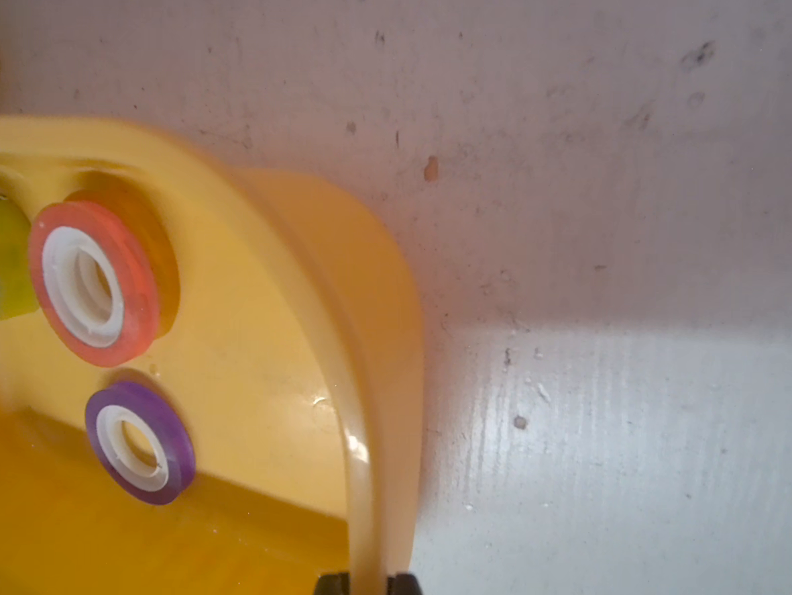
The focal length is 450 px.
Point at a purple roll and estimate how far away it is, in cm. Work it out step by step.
Location: (123, 405)
Opposite edges: (110, 385), (172, 499)
Apparent size = √((172 − 110)² + (499 − 385)²) = 130 px
Actual size ≈ 5.1 cm
Distance from the camera = focal length × actual size ÷ apparent size = 450 × 5.1 ÷ 130 = 17.7 cm
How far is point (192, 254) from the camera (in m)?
0.156
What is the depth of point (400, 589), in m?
0.086
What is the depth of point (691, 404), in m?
0.126
